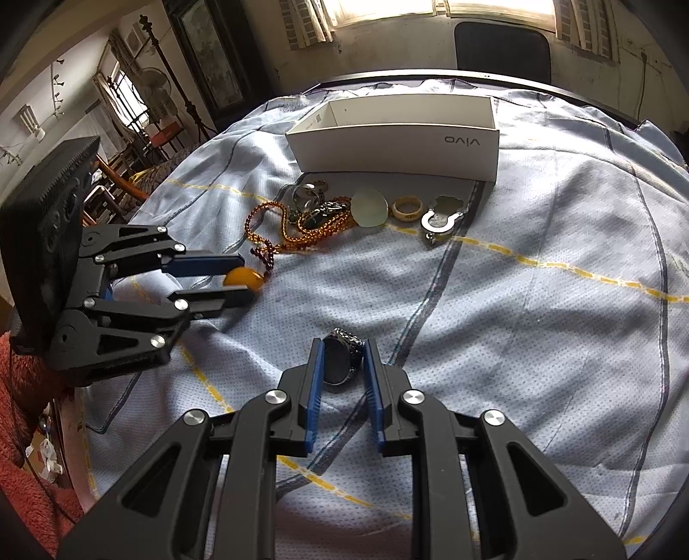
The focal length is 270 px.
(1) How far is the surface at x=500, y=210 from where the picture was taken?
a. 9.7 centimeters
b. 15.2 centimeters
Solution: b
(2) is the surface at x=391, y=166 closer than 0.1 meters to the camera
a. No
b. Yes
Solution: a
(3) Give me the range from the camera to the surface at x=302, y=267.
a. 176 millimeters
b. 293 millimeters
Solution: a
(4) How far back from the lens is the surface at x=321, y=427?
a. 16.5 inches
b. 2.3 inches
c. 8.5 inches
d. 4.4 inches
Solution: d
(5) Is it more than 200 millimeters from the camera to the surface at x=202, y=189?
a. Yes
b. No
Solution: a
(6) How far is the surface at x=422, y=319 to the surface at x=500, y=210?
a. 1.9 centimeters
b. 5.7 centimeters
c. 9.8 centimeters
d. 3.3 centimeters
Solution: c
